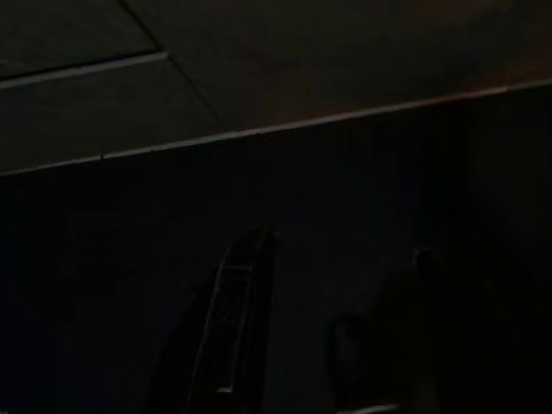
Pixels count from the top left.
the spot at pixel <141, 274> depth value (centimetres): 75
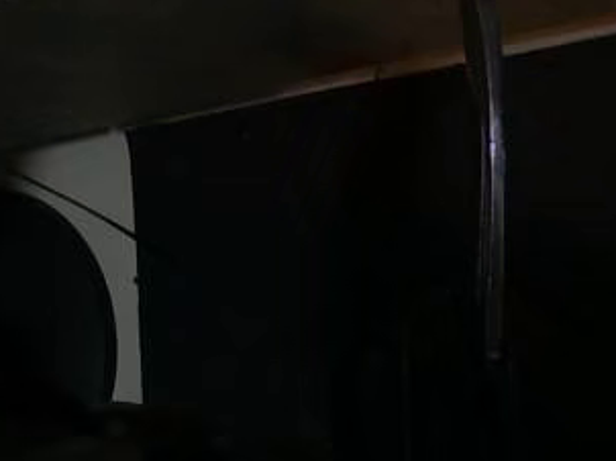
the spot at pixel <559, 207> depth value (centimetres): 61
